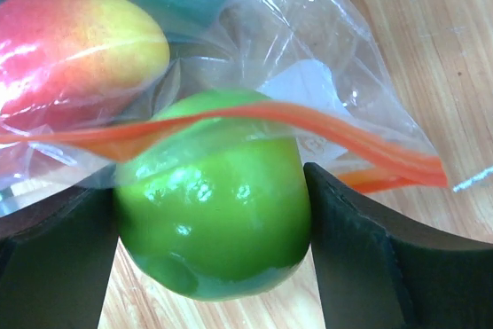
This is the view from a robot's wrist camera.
- What is the camera-frame offset (left/right, up/down, forward/back) of the light green apple located at (215,217) relative to the red-and-yellow fruit located at (56,48)?
- right 0.059 metres, down 0.055 metres, back 0.024 metres
- At a 0.052 metres opening, is the light green apple narrow enough for the gripper fingers? Return a boolean.
- false
